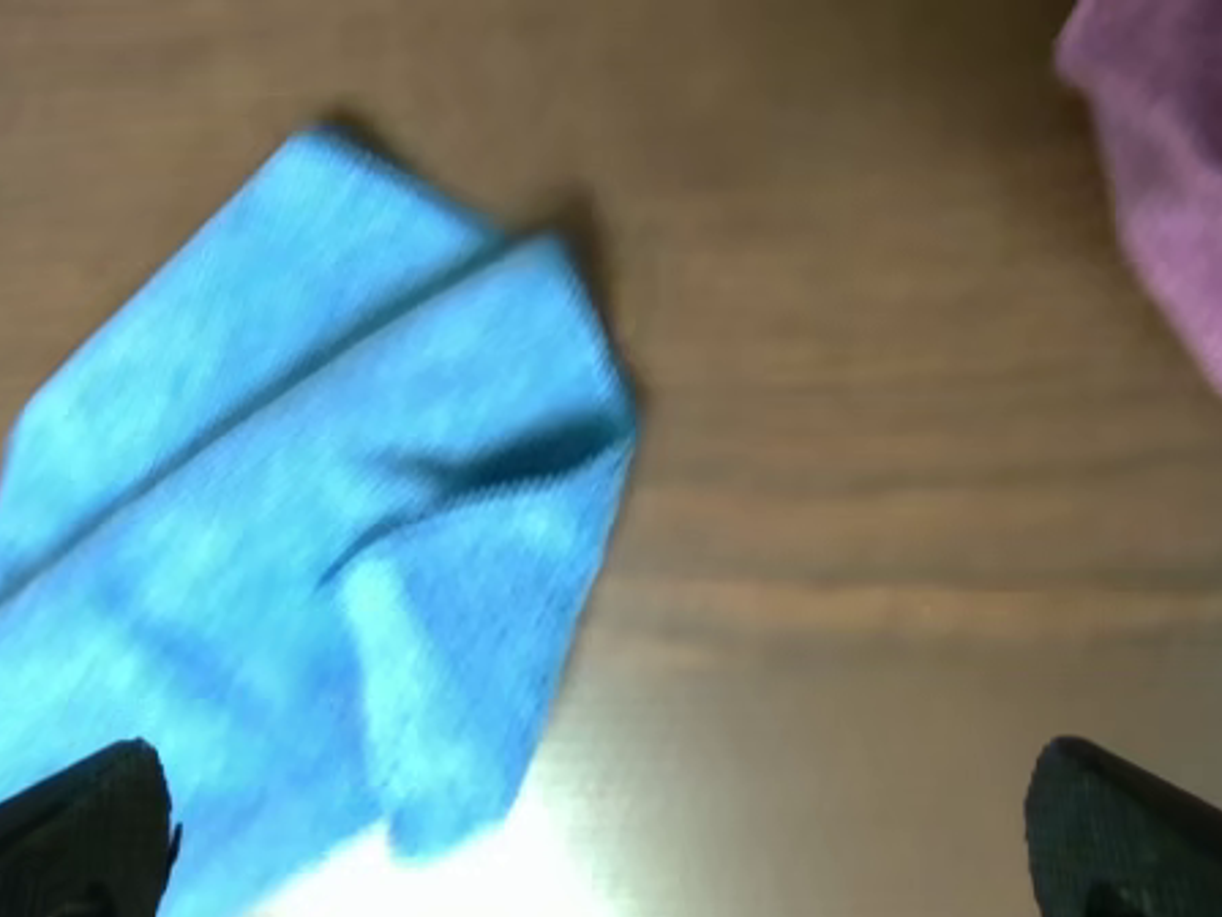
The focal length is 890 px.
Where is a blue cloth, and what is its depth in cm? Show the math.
Position in the image: (285, 563)
Endpoints: (4, 475), (503, 814)
Size in pixels = √((503 - 4)² + (814 - 475)²) = 603 px
Real size ≈ 17.4 cm
Depth = focal length · real size / size in pixels = 890 · 17.4 / 603 = 25.7 cm
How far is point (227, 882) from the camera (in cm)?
26.4
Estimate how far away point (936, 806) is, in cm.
25.3
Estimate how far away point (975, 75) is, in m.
0.226
